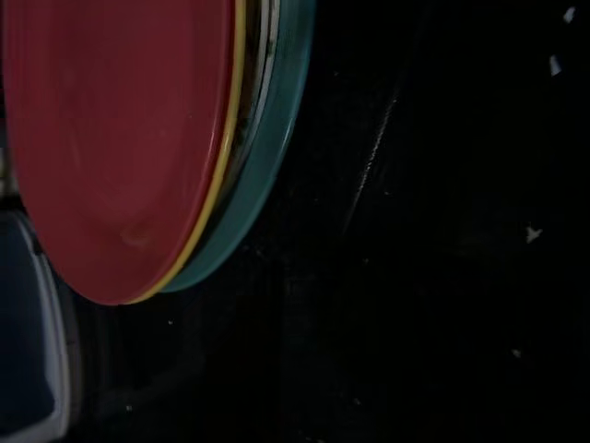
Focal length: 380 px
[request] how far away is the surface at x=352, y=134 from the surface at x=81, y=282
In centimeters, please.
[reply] About 14.3 centimeters
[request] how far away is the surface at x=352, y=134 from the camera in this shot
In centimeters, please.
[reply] About 12.8 centimeters
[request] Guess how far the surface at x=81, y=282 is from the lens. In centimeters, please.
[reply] About 17.7 centimeters
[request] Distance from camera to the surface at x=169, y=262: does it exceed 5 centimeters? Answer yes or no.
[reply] Yes
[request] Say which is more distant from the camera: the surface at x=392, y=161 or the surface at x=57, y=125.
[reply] The surface at x=57, y=125
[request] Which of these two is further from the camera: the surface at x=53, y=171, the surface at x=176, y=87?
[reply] The surface at x=53, y=171
